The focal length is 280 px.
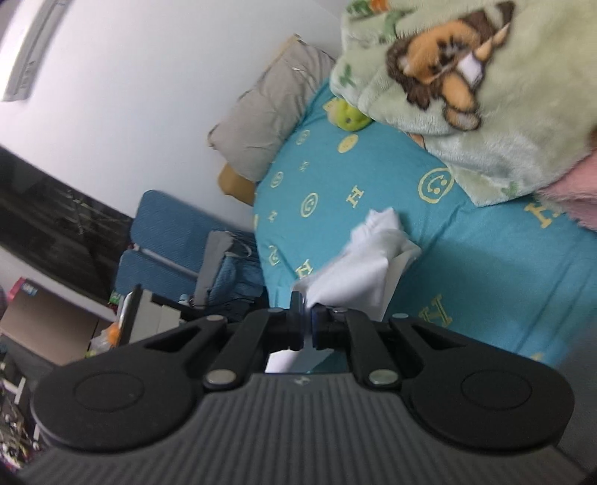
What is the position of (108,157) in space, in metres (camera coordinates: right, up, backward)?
(-1.061, 0.403, -1.202)

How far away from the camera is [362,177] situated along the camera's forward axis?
602 millimetres

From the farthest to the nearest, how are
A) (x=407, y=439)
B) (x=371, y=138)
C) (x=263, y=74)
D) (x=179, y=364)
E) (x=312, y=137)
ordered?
(x=263, y=74)
(x=312, y=137)
(x=371, y=138)
(x=179, y=364)
(x=407, y=439)

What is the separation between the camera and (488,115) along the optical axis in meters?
0.201

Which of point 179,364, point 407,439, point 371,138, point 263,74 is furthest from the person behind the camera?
point 263,74

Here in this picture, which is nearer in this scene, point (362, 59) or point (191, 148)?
point (362, 59)

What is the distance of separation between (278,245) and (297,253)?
14.2 cm

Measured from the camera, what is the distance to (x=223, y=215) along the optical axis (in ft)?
4.997

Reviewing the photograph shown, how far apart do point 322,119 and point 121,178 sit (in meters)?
1.124

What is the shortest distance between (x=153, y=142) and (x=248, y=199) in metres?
0.599

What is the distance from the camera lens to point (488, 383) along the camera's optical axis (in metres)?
0.046

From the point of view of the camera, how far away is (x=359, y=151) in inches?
26.08

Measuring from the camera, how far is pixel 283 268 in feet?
2.417

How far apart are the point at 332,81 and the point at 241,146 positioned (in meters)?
0.832

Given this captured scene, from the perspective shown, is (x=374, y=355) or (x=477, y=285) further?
(x=477, y=285)

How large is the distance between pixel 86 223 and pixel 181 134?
0.919 meters

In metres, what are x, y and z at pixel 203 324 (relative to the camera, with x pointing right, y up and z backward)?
(-0.033, -0.031, -0.086)

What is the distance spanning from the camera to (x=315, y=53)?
1.019m

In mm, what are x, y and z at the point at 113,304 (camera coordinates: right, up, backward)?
(-1413, -538, -1664)

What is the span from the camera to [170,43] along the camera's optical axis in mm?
1010

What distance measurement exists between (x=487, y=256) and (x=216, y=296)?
1140 millimetres

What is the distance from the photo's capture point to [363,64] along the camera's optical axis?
32.7 cm

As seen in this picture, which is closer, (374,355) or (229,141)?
(374,355)
